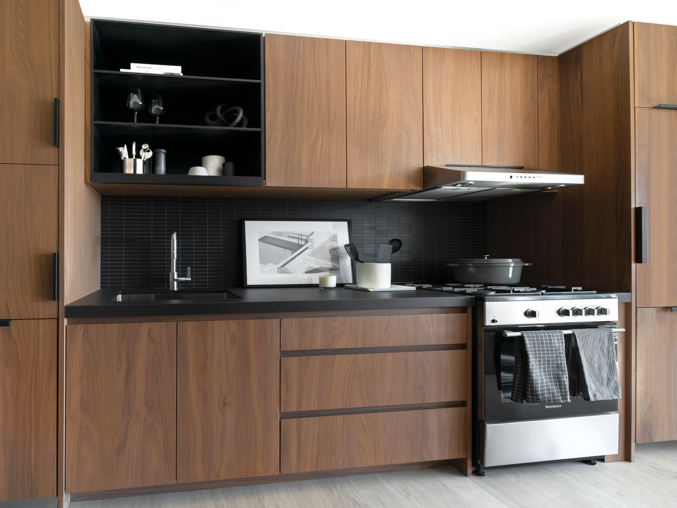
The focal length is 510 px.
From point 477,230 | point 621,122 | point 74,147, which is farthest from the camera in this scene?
point 477,230

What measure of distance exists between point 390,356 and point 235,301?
0.74 meters

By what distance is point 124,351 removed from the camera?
2045mm

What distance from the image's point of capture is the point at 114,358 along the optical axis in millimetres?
2040

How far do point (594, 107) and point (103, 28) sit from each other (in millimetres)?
2519

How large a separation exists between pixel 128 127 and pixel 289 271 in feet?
3.84

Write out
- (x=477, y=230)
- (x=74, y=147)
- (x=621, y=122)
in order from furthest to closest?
(x=477, y=230) → (x=621, y=122) → (x=74, y=147)

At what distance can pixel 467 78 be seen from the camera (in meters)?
2.85

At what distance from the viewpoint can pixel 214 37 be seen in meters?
2.59

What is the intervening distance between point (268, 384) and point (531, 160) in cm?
192

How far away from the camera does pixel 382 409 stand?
2338 mm

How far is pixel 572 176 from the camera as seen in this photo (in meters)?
2.68

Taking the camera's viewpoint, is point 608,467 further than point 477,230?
No

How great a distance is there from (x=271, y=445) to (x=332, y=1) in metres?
2.04

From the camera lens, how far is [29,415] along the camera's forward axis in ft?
6.39

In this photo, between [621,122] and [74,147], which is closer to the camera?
[74,147]

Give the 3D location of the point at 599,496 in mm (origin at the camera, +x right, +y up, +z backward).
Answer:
(1110, -1031, -2221)

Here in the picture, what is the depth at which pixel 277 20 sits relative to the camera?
102 inches

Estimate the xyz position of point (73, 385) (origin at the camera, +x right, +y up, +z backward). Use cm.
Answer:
(-104, -52, -200)

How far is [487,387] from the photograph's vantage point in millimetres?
2358

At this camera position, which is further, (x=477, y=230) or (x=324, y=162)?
(x=477, y=230)

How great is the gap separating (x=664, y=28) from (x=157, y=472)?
10.3 feet

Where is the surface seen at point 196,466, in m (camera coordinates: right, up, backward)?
(-0.59, -0.89, -2.13)
